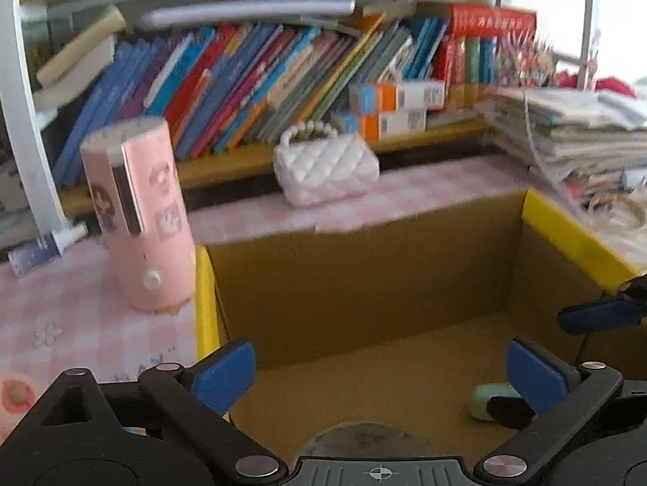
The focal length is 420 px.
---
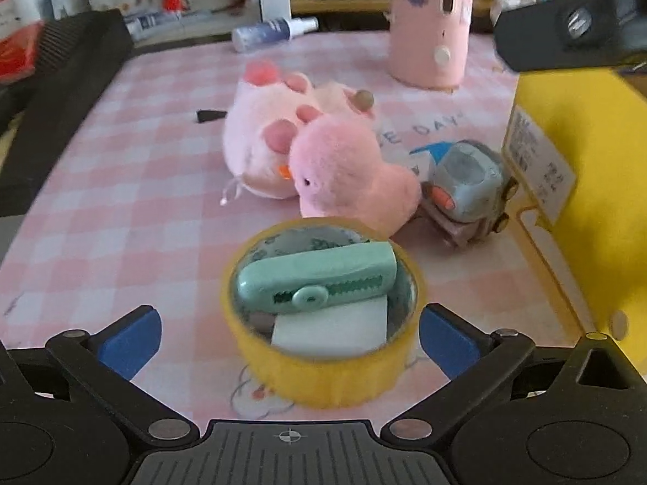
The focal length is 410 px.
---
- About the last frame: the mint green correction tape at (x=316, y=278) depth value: 7 inches
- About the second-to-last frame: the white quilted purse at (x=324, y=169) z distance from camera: 20 inches
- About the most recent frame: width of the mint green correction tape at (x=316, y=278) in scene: 1 inch
